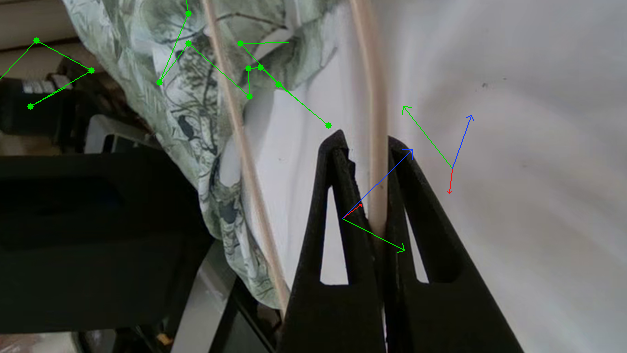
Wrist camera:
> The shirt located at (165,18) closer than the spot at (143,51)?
Yes
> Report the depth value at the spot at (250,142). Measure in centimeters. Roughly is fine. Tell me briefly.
Around 24 cm.
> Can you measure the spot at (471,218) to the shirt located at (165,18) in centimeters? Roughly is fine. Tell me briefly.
Approximately 19 cm.
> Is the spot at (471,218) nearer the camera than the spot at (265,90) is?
Yes
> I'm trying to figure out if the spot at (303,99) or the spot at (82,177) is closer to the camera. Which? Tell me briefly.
The closer one is the spot at (303,99).
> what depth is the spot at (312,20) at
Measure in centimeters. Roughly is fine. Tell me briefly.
It's about 17 cm away.
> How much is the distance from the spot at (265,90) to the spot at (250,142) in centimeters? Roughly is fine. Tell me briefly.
Somewhere around 4 cm.
